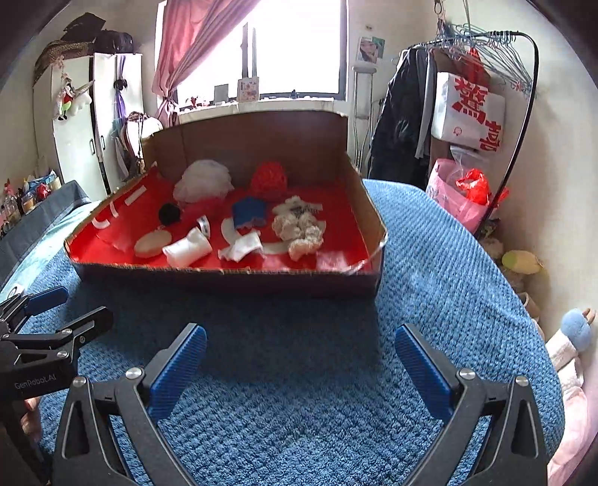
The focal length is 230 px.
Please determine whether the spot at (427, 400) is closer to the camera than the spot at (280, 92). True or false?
True
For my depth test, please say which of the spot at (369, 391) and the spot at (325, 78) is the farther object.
The spot at (325, 78)
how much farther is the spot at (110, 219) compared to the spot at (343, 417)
5.4 inches
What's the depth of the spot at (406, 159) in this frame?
38.2 inches
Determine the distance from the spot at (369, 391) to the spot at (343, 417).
1.0 inches
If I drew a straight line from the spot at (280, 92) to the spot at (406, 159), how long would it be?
48.5 inches
